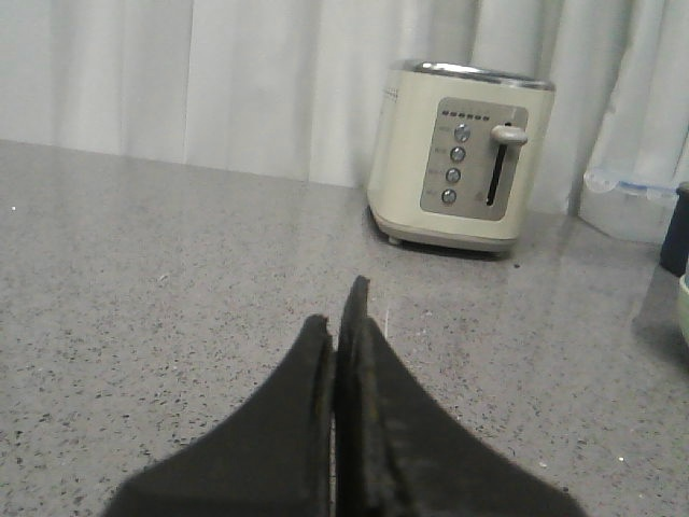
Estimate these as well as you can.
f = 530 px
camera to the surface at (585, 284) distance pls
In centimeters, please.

Depth: 50.7 cm.

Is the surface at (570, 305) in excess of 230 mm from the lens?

Yes.

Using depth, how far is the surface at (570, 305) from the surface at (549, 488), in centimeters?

About 42.5 cm apart.

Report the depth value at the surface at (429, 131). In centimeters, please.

48.9 cm.

